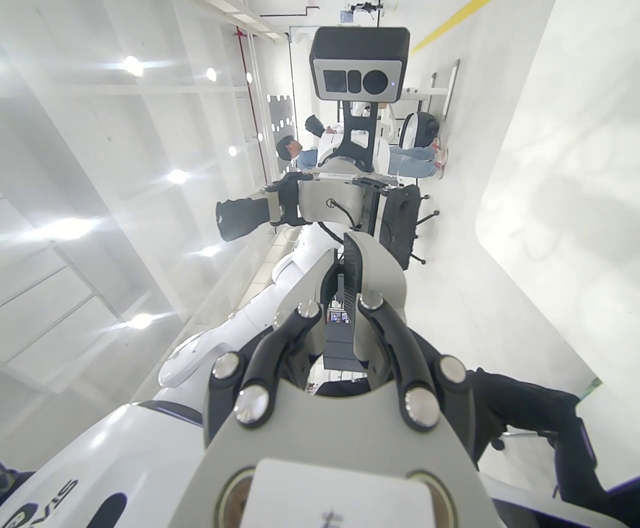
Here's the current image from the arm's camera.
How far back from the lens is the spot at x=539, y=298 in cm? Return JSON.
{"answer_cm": 26}
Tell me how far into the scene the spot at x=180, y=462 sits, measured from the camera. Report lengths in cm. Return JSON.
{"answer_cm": 29}
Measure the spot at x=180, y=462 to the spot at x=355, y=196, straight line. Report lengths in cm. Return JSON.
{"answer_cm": 40}
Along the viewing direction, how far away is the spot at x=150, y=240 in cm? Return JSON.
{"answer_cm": 382}
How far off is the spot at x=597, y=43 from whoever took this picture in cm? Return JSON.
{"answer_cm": 21}
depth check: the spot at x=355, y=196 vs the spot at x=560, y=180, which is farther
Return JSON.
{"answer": "spot at x=560, y=180"}
